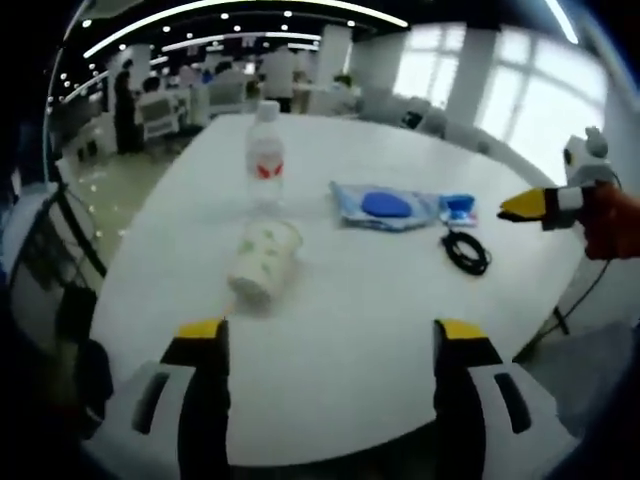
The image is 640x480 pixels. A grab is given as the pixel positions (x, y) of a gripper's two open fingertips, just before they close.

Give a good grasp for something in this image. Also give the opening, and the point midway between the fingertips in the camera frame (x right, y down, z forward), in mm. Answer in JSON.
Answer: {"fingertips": [[233, 252], [299, 269]], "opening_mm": 80, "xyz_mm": [-71, 30, 229]}

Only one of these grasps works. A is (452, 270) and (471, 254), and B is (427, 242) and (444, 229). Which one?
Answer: A

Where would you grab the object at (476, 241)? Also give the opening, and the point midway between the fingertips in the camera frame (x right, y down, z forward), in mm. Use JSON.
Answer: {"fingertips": [[453, 269], [469, 255]], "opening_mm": 75, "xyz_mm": [239, 49, 322]}

